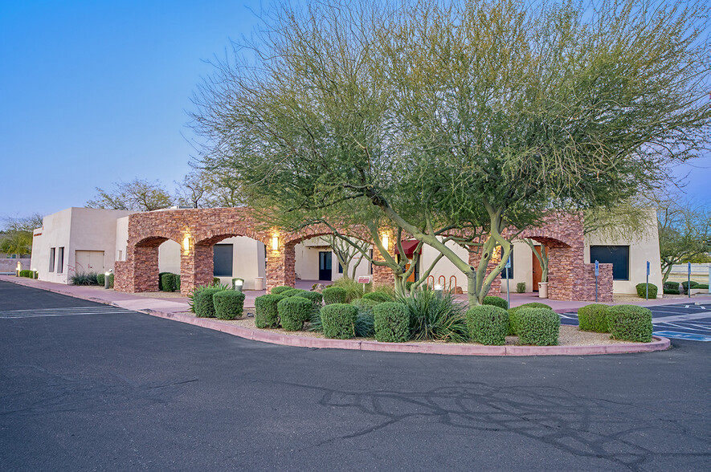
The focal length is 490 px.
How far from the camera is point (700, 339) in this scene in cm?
1139

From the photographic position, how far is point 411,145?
930 cm

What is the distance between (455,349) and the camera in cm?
920

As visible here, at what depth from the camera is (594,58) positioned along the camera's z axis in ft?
27.8

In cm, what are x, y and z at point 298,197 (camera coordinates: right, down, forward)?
(-127, -87, 1098)

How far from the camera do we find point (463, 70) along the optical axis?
9055mm

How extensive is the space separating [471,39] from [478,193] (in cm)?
298

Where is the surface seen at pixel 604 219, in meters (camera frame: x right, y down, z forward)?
(11.75, -0.78, 23.33)

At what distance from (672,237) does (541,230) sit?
13207 mm

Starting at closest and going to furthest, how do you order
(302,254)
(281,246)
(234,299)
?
1. (234,299)
2. (281,246)
3. (302,254)

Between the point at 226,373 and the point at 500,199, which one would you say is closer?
the point at 226,373

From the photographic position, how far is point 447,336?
393 inches

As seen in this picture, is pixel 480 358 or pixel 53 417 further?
pixel 480 358

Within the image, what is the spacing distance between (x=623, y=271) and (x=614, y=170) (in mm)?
20049

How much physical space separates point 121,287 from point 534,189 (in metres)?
23.6

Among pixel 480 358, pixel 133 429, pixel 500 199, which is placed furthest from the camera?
pixel 500 199

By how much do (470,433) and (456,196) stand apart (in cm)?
578

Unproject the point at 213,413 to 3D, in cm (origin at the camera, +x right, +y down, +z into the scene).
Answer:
(-156, 194, 542)

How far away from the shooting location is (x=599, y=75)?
8289mm

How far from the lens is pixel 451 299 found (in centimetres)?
1090

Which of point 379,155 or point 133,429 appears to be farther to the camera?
point 379,155

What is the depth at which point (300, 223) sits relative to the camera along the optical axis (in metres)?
16.3

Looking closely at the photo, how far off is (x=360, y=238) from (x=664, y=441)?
1492cm
